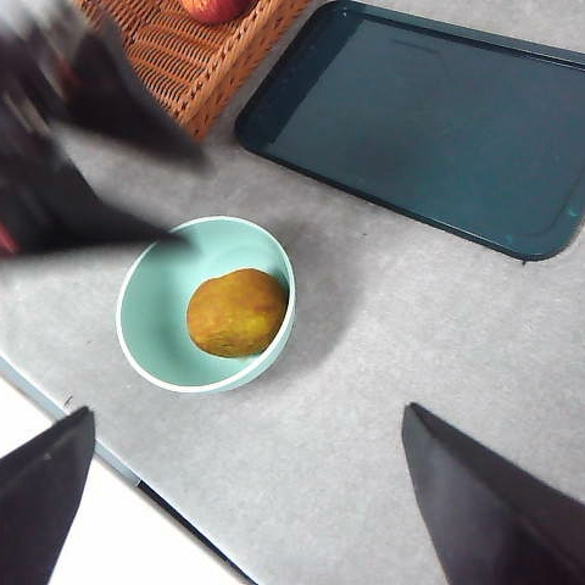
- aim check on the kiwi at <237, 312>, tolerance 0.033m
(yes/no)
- no
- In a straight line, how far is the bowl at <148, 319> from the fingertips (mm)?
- approximately 269mm
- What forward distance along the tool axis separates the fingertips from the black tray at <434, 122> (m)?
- approximately 0.320m
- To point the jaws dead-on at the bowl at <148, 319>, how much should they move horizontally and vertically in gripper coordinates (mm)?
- 71mm to the left and 85mm down
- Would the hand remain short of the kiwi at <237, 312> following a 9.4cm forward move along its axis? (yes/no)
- yes
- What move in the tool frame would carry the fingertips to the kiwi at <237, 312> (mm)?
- 8mm to the left, 65mm down and 211mm forward
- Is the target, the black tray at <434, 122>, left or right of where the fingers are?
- right
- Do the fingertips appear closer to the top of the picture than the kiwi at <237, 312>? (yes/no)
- no
